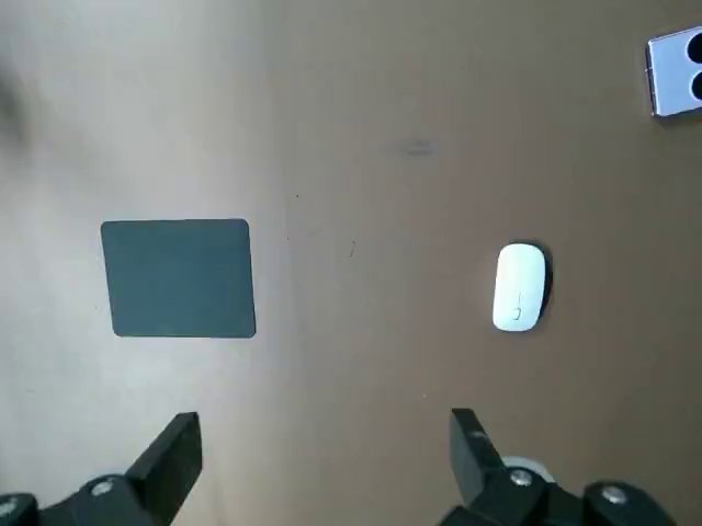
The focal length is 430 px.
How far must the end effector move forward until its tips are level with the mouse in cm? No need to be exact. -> ~36cm.
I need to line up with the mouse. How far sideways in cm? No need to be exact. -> 21cm right.
